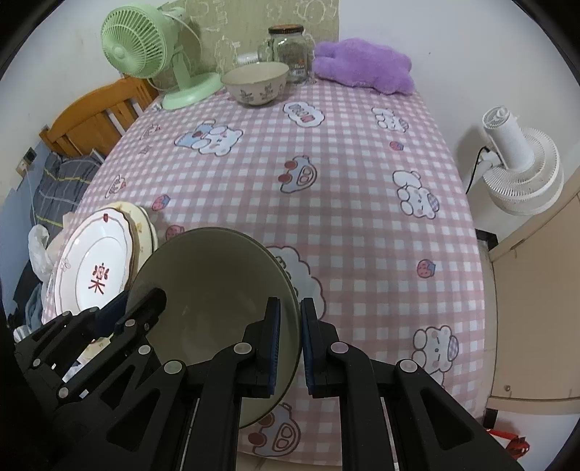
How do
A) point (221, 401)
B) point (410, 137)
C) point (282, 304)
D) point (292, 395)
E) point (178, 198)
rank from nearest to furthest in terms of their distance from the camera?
point (221, 401), point (282, 304), point (292, 395), point (178, 198), point (410, 137)

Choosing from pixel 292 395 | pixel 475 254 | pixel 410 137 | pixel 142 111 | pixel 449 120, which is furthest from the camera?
pixel 142 111

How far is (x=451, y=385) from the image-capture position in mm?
154

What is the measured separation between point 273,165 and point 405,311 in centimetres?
23.7

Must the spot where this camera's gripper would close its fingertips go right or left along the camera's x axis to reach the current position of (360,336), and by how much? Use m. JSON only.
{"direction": "right", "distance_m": 0.067}

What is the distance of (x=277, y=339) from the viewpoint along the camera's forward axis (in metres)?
0.09

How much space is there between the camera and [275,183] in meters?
0.27

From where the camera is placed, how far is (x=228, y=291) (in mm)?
139

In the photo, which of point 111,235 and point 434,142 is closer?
point 111,235

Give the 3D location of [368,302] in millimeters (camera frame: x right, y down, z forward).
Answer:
(78, 52, 203)

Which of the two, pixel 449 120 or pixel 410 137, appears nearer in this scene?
pixel 410 137

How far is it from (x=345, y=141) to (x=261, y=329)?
29.8cm

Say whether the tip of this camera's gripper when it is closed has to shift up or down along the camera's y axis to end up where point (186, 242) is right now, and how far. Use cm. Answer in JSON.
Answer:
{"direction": "up", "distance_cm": 4.0}

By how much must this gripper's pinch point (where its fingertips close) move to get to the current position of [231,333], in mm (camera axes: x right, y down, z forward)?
(-41, 24, 17)

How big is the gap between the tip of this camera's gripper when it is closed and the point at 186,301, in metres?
0.07

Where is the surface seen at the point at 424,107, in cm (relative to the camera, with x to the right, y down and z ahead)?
(29.2, -30.3, 34.2)

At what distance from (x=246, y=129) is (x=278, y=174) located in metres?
0.12

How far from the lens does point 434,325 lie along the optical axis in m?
0.18

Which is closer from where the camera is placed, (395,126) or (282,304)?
(282,304)

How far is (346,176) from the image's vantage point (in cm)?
26.7

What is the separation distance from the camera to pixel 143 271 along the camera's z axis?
0.13 m

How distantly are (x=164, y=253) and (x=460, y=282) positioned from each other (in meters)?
0.29

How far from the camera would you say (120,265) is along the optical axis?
0.21 m

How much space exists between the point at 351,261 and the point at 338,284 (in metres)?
0.03

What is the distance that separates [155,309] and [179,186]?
0.694ft

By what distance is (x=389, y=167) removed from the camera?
27.1 cm

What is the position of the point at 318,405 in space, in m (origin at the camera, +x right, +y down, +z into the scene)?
(0.028, 0.143, 0.166)
